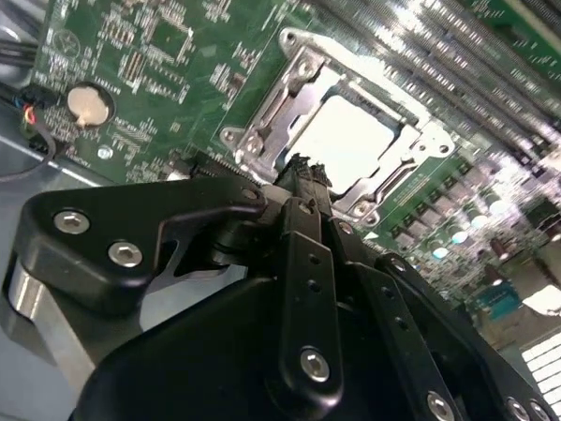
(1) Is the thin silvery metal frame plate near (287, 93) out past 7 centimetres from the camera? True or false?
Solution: True
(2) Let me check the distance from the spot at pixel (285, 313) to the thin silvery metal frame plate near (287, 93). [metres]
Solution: It comes to 0.123 metres.
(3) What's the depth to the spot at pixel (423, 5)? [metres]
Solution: The spot at pixel (423, 5) sits about 0.148 metres away.
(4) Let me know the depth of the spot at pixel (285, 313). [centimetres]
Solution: Roughly 7.1 centimetres.
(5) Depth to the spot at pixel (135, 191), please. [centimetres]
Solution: 8.7 centimetres, roughly.
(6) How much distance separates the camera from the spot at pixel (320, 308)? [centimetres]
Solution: Maybe 7.7 centimetres.
